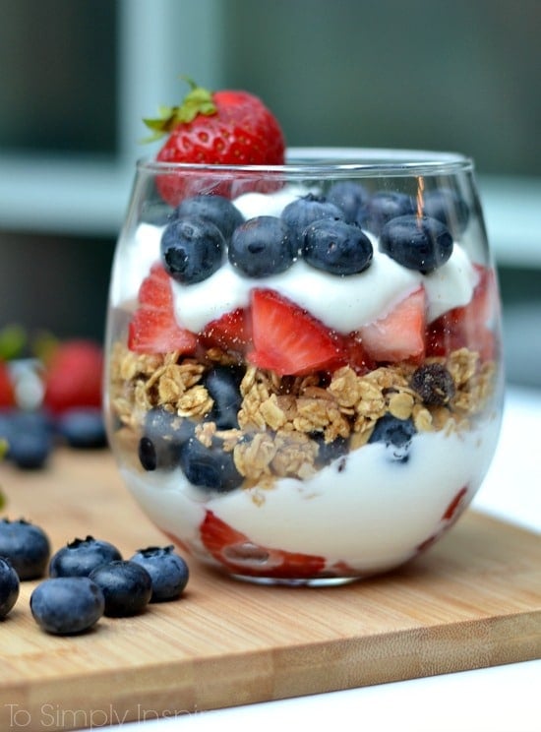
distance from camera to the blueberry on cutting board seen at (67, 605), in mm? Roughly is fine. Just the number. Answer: 400
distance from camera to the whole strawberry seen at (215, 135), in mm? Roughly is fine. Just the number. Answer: 446
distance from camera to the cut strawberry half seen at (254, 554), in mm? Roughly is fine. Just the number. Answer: 438
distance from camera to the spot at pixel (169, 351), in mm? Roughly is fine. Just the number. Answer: 428
